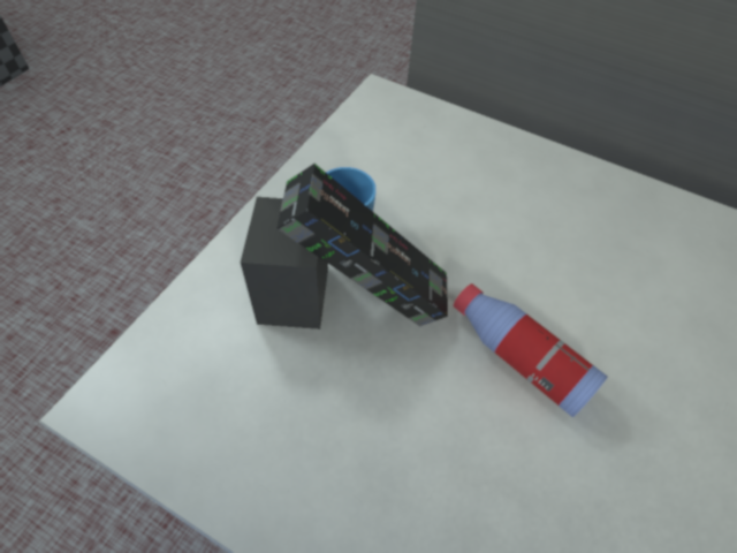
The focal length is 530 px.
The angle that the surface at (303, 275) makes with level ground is 90°.
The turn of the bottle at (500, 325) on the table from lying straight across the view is 45°.
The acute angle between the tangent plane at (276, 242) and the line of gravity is 90°.
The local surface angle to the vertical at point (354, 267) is 0°.
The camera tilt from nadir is 35°.
